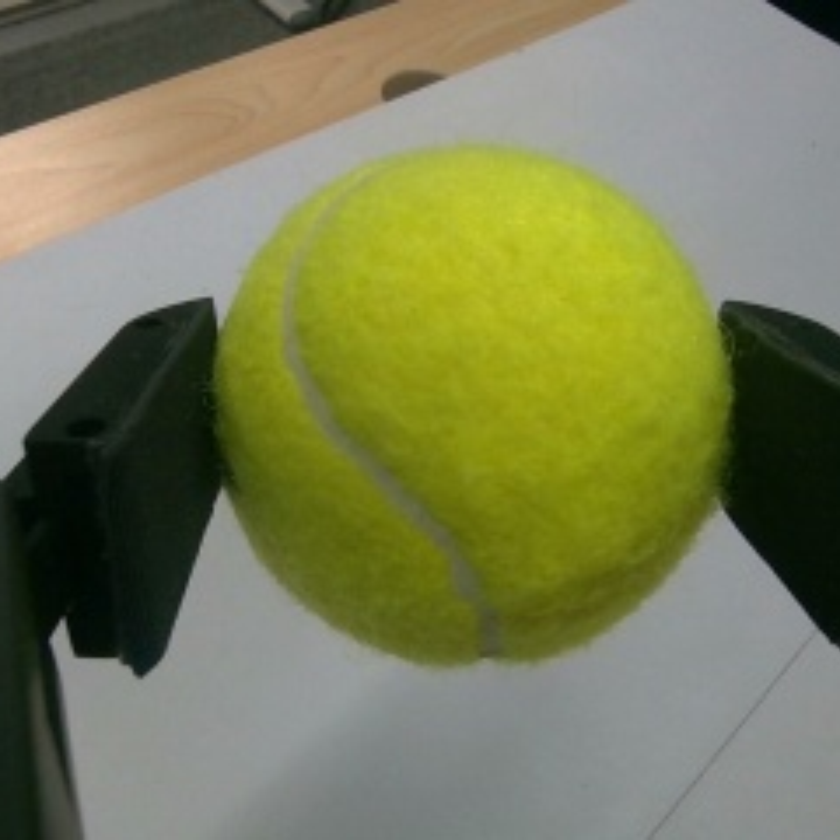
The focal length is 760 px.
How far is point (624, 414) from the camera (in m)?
0.09
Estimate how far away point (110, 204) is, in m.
0.35
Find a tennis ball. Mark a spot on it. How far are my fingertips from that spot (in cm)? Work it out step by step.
Where the fingertips would meet: pixel (449, 387), depth ≈ 10.8 cm
Tennis ball: pixel (474, 379), depth ≈ 8.3 cm
Ahead = object depth - fingertip depth = 8.3 - 10.8 = -2.5 cm
Right of the fingertips ≈ 0.2 cm
Down from the fingertips ≈ 0.0 cm
Straight-line distance = sqrt(ahead^2 + right^2 + down^2) = sqrt((-2.5)^2 + 0.2^2 + 0.0^2) = 2.5 cm
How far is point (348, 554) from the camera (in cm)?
9.1
